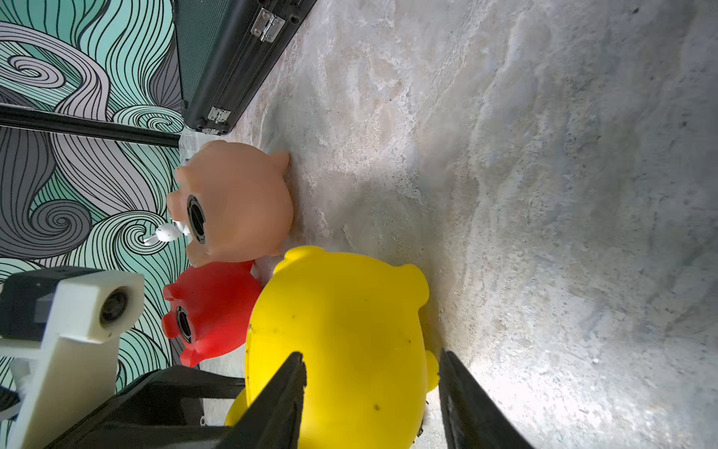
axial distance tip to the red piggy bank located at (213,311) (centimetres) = 15.3
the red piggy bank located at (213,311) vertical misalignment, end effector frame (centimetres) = down by 12.9
